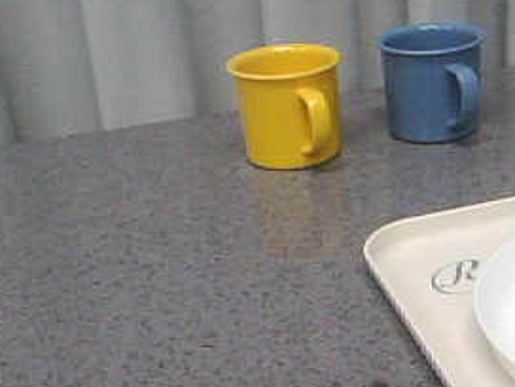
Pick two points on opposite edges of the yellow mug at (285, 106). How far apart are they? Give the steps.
Real size: about 6.6 cm
Endpoints: (241, 106), (337, 106)
Size in pixels = 337 - 241 = 96 px
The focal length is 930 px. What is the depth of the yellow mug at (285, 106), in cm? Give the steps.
Distance from the camera = focal length * real size / size in pixels = 930 * 6.6 / 96 = 63.9 cm
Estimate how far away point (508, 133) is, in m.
0.670
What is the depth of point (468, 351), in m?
0.418
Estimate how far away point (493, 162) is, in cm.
62.1
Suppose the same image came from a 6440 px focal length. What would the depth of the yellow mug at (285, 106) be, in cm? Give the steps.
Distance from the camera = focal length * real size / size in pixels = 6440 * 6.6 / 96 = 442.8 cm
